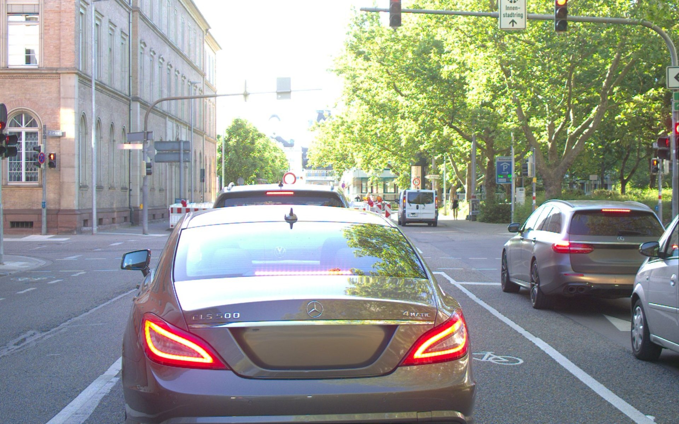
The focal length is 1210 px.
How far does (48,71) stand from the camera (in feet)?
145

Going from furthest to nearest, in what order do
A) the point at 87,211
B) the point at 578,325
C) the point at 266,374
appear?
the point at 87,211, the point at 578,325, the point at 266,374

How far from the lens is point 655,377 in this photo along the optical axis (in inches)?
407

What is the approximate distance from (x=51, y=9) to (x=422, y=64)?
2722 cm

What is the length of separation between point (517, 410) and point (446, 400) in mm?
2980

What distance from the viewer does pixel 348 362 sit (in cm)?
578

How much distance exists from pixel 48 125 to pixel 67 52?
2.79 m

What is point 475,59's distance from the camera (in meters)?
55.5

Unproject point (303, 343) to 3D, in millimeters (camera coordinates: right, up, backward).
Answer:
(-158, -645, -5764)

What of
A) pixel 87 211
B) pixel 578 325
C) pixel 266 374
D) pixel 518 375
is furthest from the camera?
pixel 87 211

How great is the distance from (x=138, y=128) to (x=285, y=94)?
10792mm

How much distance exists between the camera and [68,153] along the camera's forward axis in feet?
145

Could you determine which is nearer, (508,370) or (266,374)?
(266,374)

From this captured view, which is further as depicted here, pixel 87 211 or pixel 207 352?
pixel 87 211

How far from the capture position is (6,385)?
9.92 metres

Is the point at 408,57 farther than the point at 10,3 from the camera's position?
Yes

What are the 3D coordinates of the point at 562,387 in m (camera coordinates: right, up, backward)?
(1.79, -1.43, -9.66)

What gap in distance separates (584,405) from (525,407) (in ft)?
1.50

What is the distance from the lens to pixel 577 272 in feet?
50.2

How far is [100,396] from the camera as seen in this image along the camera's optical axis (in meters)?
9.20

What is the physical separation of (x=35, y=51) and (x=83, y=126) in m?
3.34

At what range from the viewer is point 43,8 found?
4447cm

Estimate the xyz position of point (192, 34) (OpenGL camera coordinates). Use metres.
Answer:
(-8.77, 10.43, -73.55)
